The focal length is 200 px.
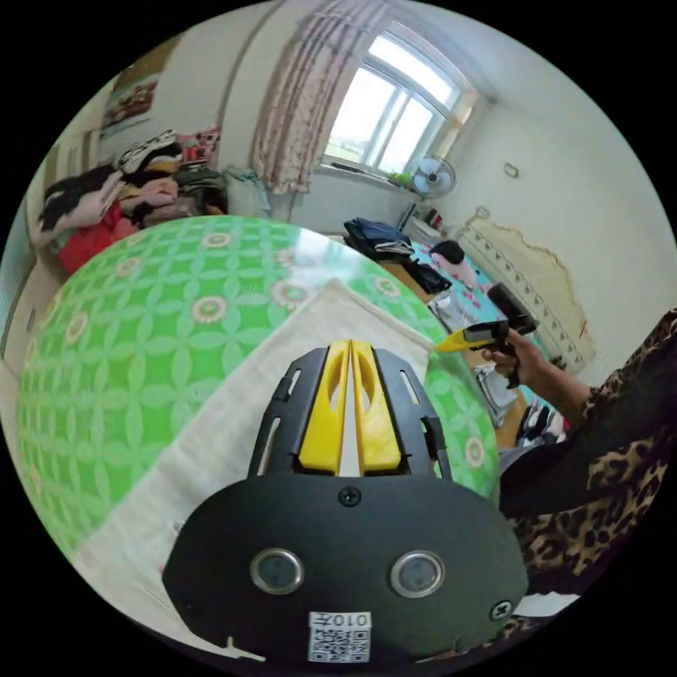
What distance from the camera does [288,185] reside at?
5.150 feet

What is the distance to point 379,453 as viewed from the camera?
65 mm

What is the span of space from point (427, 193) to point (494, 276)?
1.533m

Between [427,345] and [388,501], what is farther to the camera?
[427,345]

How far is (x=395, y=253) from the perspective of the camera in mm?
1309

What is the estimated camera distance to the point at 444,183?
1769mm

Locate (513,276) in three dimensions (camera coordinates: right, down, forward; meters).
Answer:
(2.487, -0.998, 2.123)

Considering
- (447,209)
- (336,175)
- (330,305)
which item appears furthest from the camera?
(447,209)

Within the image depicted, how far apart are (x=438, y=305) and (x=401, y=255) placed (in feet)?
1.503

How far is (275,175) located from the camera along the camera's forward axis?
1420 millimetres

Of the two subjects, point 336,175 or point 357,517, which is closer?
point 357,517

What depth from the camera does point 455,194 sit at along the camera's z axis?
2384mm

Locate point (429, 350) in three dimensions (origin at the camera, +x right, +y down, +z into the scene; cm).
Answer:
(19.3, 1.1, 41.4)

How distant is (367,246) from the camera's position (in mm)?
1273

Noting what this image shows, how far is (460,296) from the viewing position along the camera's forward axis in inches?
61.72

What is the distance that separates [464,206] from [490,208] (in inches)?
17.32

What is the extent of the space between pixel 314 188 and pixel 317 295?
231.4 centimetres

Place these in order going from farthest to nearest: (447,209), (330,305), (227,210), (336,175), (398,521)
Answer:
(447,209) → (336,175) → (227,210) → (330,305) → (398,521)

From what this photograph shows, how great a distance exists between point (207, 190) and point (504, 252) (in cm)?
361.1

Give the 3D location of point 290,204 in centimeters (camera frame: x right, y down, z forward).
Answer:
(-58.2, -162.2, 189.7)

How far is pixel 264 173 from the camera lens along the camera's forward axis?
1369 millimetres

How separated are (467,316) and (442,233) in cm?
241.4
